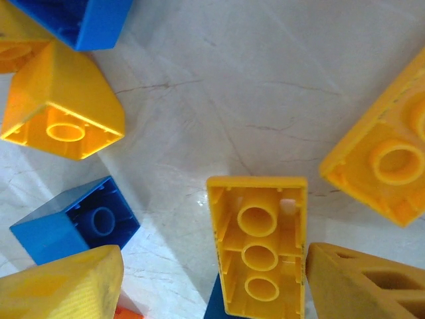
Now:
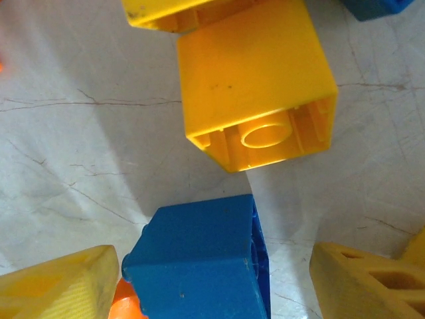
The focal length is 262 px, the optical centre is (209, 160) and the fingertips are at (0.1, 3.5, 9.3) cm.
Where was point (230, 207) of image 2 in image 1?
[91, 186]
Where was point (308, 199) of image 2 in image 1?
[146, 176]
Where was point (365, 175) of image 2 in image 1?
[173, 153]
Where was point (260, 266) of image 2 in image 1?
[122, 230]
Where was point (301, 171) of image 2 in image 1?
[133, 155]
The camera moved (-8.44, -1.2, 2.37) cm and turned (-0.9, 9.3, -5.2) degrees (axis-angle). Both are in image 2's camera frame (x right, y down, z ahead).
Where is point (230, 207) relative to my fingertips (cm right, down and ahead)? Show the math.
In image 1: (91, 186)
Lens distortion: small
Corrected for the turn = (91, 186) rotated by (0.9, -9.3, 5.2) degrees = (34, 170)
Shift in x = 34 - 230 = -196 px
Pixels from centre = 34 - 209 = -175 px
Depth = (focal length * move right - pixels from centre * move ahead) / shift = (262 * (-8.44) - (-175) * 2.37) / (-196) = (-2211.28 - (-414.75)) / (-196) = -1796.53 / (-196) = 9.2 cm
Right of the camera = (x - centre x) * depth / focal length = (230 - 209) * 9.2 / 262 = 0.7 cm
Down from the camera = (y - centre y) * depth / focal length = (207 - 160) * 9.2 / 262 = 1.7 cm
From the fingertips = (right, down, depth) - fingertips = (0.7, 1.7, 9.2) - (0.1, 3.5, 9.3) = (0.6, -1.8, -0.1) cm
Between the fingers? maybe
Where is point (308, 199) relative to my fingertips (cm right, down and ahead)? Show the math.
In image 1: (146, 176)
Lens distortion: small
Corrected for the turn = (146, 176) rotated by (0.9, -9.3, 5.2) degrees = (98, 165)
Shift in x = 98 - 308 = -210 px
Pixels from centre = 98 - 209 = -111 px
Depth = (focal length * move right - pixels from centre * move ahead) / shift = (262 * (-8.44) - (-111) * 2.37) / (-210) = (-2211.28 - (-263.07)) / (-210) = -1948.21 / (-210) = 9.3 cm
Right of the camera = (x - centre x) * depth / focal length = (308 - 209) * 9.3 / 262 = 3.5 cm
Down from the camera = (y - centre y) * depth / focal length = (199 - 160) * 9.3 / 262 = 1.4 cm
From the fingertips = (right, down, depth) - fingertips = (3.5, 1.4, 9.3) - (0.1, 3.5, 9.3) = (3.4, -2.1, 0.0) cm
Between the fingers? no
